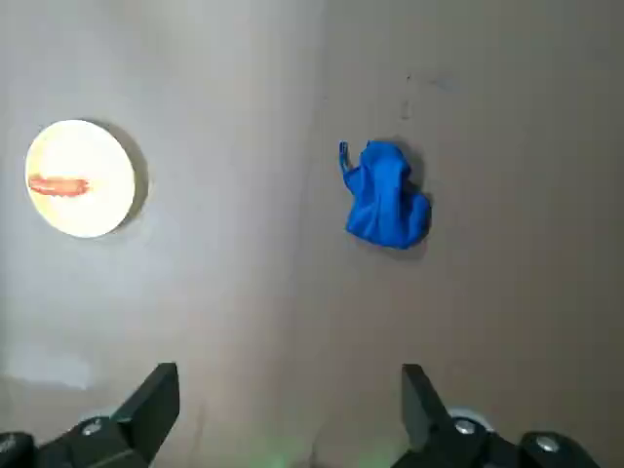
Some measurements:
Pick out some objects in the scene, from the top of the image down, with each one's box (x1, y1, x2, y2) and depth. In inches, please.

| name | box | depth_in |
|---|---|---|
| round yellow plate | [25, 120, 135, 238] | 23.9 |
| blue cloth | [339, 141, 431, 250] | 21.4 |
| orange sausage | [28, 174, 90, 197] | 23.0 |

